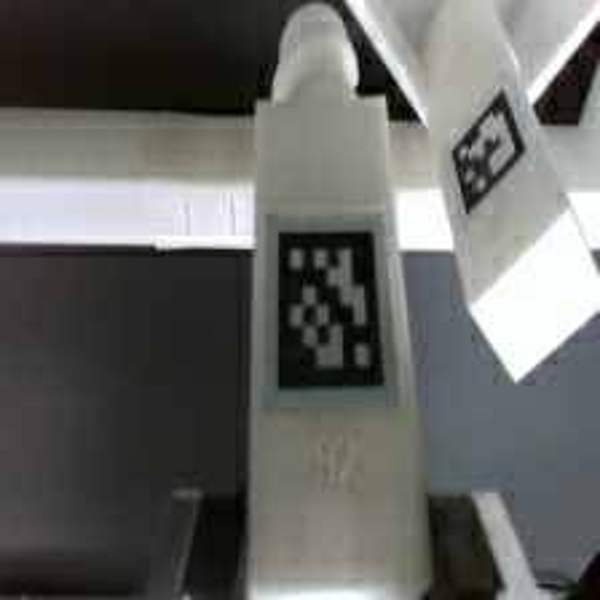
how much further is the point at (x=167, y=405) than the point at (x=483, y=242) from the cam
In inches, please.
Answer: 6.3 inches.
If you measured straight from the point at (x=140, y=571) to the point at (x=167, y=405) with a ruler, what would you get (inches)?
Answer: 5.7 inches.
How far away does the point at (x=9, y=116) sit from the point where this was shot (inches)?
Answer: 7.5 inches.
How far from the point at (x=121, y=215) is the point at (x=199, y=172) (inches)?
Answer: 1.4 inches.
